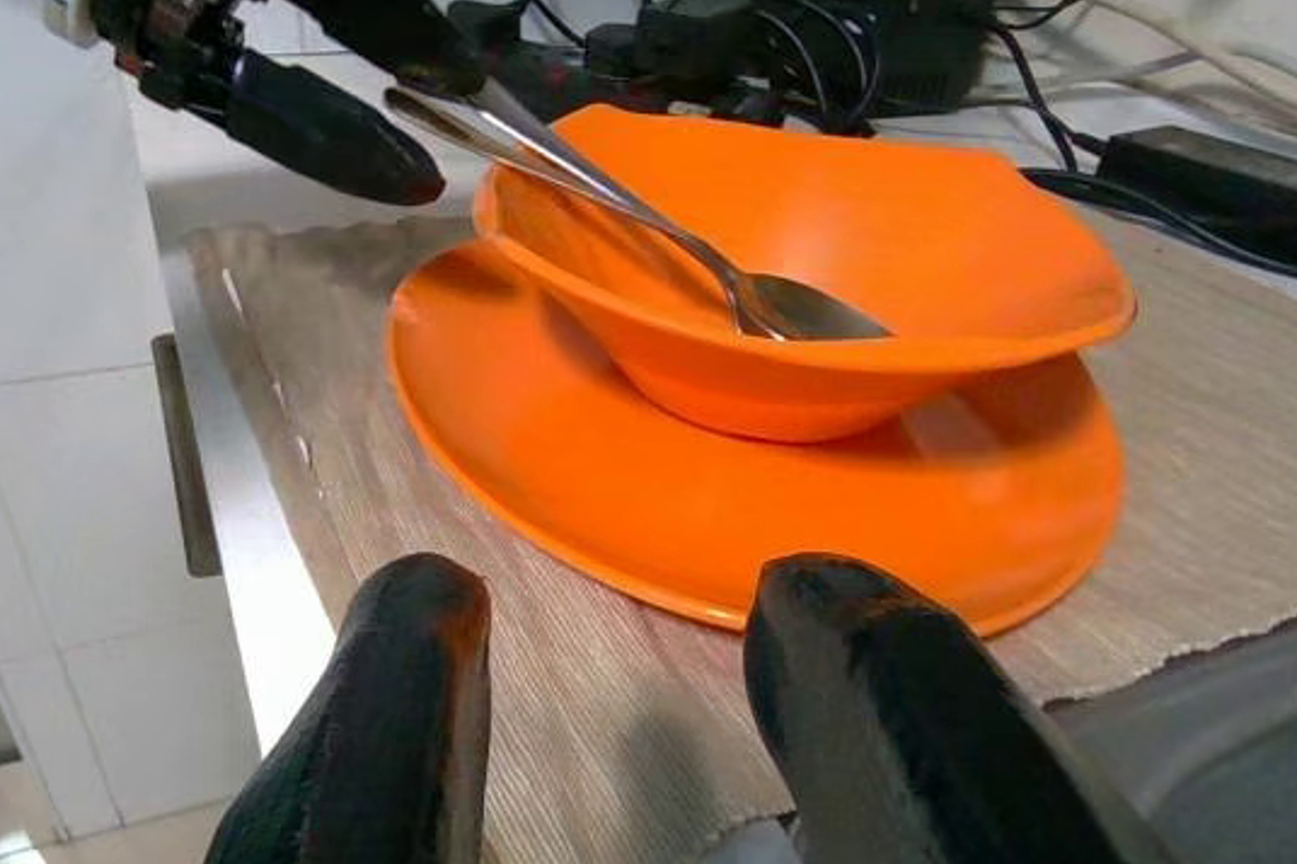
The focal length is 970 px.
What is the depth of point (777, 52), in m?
0.53
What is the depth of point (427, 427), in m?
0.27
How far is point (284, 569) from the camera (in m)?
0.24
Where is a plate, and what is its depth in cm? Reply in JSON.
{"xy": [983, 497], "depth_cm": 25.8}
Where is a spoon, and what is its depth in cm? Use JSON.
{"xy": [780, 308], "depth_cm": 29.0}
